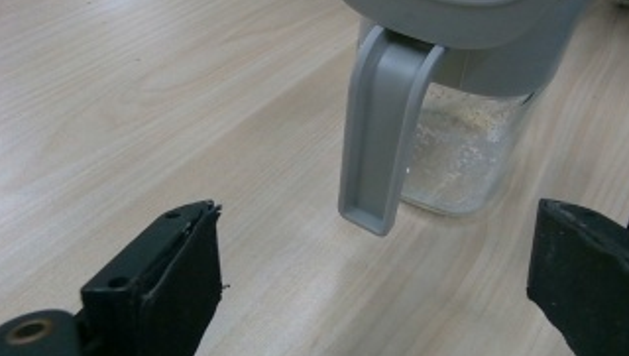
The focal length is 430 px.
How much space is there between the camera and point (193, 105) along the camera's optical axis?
25.5 cm

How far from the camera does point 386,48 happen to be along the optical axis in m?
0.126

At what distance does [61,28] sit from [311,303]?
0.279 m

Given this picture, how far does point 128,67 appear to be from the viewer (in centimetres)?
28.2

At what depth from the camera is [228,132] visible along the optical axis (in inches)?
9.39

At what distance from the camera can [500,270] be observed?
17.6 cm

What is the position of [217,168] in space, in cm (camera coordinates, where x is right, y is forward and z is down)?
(-4.9, 22.0, -0.5)

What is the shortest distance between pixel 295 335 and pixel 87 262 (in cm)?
9.4

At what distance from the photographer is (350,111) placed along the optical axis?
134mm

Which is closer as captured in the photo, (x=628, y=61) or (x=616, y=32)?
(x=628, y=61)

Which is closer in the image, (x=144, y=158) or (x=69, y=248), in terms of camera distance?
(x=69, y=248)

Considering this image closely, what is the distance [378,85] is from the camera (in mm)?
128

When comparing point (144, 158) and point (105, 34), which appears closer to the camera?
point (144, 158)

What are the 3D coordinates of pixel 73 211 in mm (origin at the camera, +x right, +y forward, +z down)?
(-110, 202, 16)

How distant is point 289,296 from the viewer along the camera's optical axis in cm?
17.1

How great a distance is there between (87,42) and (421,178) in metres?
0.252

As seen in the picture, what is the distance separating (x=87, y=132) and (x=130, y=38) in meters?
0.099

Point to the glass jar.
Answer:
[460, 150]
